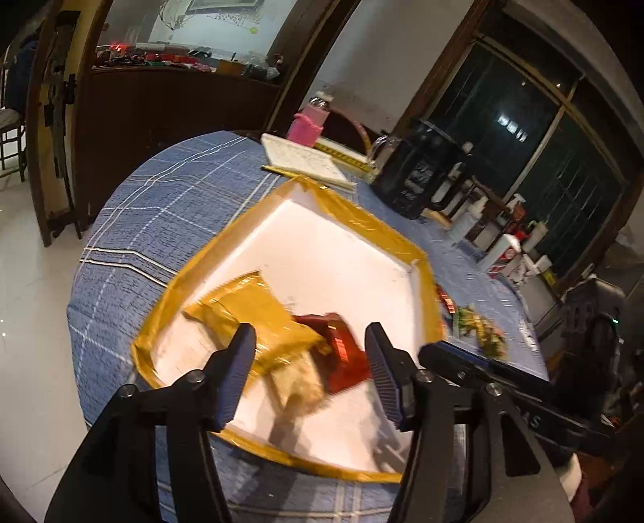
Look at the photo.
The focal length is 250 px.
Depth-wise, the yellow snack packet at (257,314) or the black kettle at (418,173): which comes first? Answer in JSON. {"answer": "yellow snack packet"}
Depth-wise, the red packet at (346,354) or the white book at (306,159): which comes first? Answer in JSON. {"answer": "red packet"}
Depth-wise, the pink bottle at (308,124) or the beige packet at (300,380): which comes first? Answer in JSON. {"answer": "beige packet"}
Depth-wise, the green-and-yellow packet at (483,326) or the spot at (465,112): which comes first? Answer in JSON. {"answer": "green-and-yellow packet at (483,326)"}
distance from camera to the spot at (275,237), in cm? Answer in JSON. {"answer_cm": 28.0}
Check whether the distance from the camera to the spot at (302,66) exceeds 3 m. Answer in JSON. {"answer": false}
